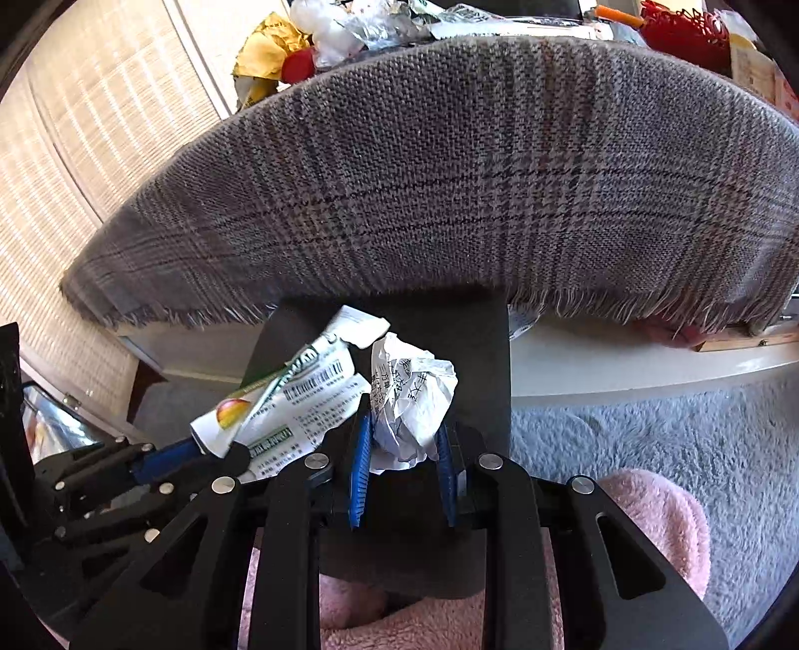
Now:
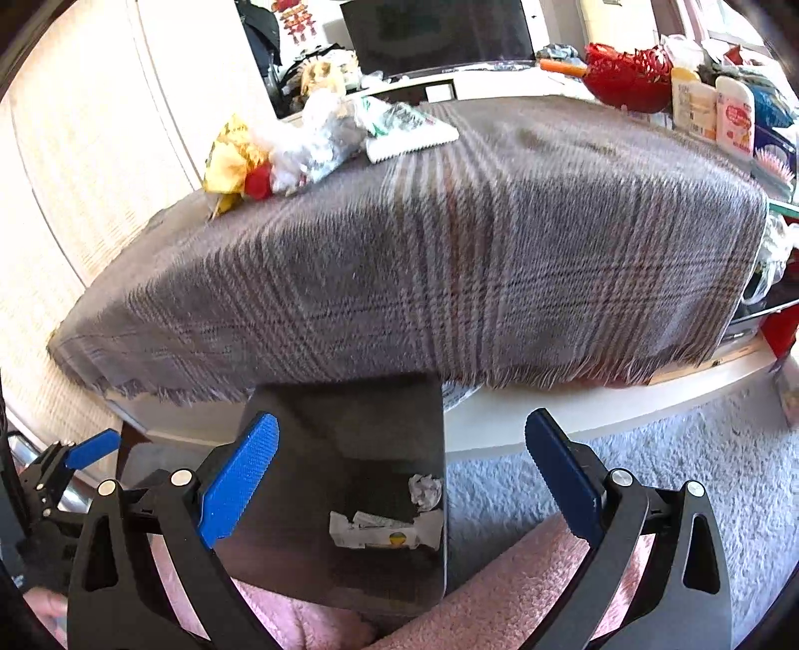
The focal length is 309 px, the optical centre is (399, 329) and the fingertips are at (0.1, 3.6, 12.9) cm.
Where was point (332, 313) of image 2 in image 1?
[384, 187]
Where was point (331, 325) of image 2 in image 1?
[380, 206]
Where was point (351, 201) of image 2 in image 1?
[421, 48]
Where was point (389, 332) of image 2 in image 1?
[454, 219]
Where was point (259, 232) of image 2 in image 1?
[299, 86]
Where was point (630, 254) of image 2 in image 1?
[724, 169]
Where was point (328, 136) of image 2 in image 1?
[381, 23]
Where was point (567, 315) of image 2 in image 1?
[658, 229]
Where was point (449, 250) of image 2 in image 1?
[542, 110]
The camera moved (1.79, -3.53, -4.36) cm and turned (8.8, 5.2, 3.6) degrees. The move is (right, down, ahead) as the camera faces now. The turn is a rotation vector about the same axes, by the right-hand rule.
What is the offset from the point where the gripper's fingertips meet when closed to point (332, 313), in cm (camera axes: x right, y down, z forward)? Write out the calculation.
Same point in image 1: (384, 187)
Lens distortion: too large to triangulate
Depth by eye ≈ 18.7 cm
Right of the camera = (x − centre x) × depth ÷ focal length = (332 − 399) × 18.7 ÷ 309 = -4.1 cm
Down from the camera = (y − centre y) × depth ÷ focal length = (313 − 329) × 18.7 ÷ 309 = -1.0 cm
Offset = (right, down, depth) − fingertips = (-4.1, -1.0, 18.7) − (0.1, 3.6, 12.9) = (-4.2, -4.6, 5.8) cm
Would the fingertips close on that exact spot? no
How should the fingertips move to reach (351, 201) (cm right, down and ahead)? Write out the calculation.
Same point in image 1: (421, 48)
Lens distortion: too large to triangulate
Depth by eye ≈ 14.9 cm
Right of the camera ≈ -2.5 cm
Down from the camera ≈ -6.6 cm
Offset = (right, down, depth) − fingertips = (-2.5, -6.6, 14.9) − (0.1, 3.6, 12.9) = (-2.6, -10.2, 2.0) cm
Would the fingertips close on that exact spot? no
